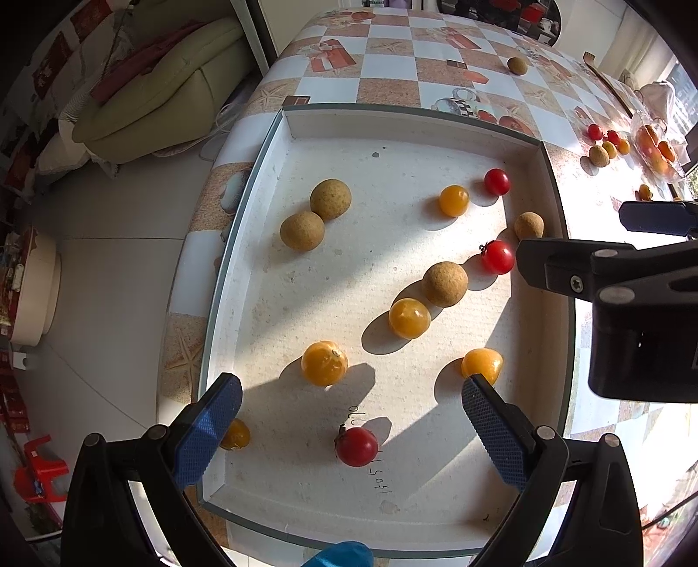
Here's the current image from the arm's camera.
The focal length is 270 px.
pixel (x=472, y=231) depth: 16.6 centimetres
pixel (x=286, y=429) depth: 14.9 centimetres
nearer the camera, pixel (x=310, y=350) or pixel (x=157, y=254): pixel (x=310, y=350)
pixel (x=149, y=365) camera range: 76.3 centimetres
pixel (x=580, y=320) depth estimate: 14.7 centimetres
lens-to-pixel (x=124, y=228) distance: 91.5 centimetres
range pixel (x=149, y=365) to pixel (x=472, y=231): 105.9 centimetres
